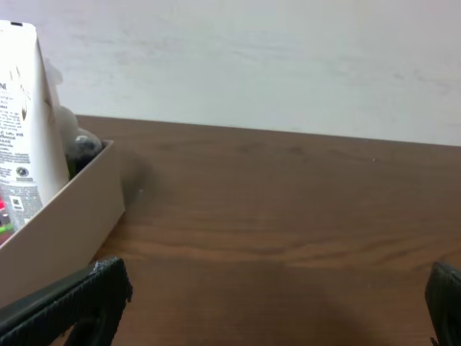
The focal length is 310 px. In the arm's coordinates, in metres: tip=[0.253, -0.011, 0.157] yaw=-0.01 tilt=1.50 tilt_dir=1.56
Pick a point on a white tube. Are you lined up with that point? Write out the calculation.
White tube: pixel (10, 111)
Spot straight below the gripper: below the picture
Offset right in the picture ≈ -0.183 m
Offset up in the picture ≈ 0.139 m
Picture right, in the arm's axes = (cos(yaw), sin(yaw)) = (cos(-0.01), sin(-0.01)) = (1.000, -0.010)
Picture up, in the arm's axes = (-sin(yaw), cos(yaw)) = (0.010, 1.000)
Move = offset right × picture right + offset up × picture up = -0.183 × (1.000, -0.010) + 0.139 × (0.010, 1.000) = (-0.182, 0.141) m
Goal = tip + move = (0.253, -0.011) + (-0.182, 0.141) = (0.071, 0.130) m
Length of the move = √((-0.182)² + 0.141²) = 0.230 m
Lined up (within 0.02 m)? 0.230 ≥ 0.02, so no
